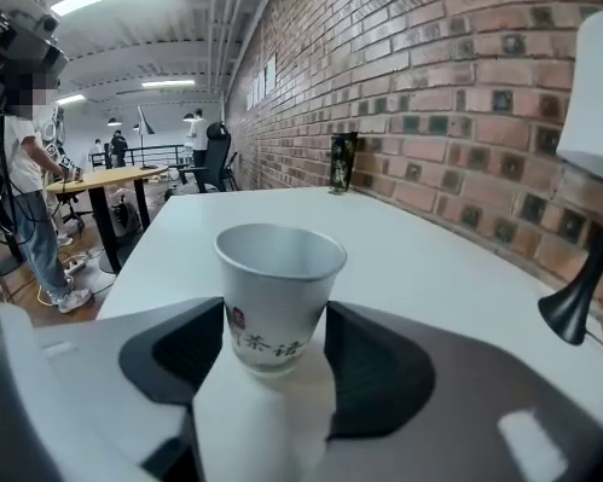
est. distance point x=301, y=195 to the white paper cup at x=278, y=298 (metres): 0.501
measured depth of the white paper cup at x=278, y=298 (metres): 0.078
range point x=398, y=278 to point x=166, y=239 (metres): 0.362
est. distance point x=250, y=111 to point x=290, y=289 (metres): 2.537
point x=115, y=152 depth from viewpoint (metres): 2.919
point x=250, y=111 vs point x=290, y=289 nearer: point x=290, y=289
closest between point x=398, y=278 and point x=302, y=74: point x=398, y=278
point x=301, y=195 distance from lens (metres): 0.551
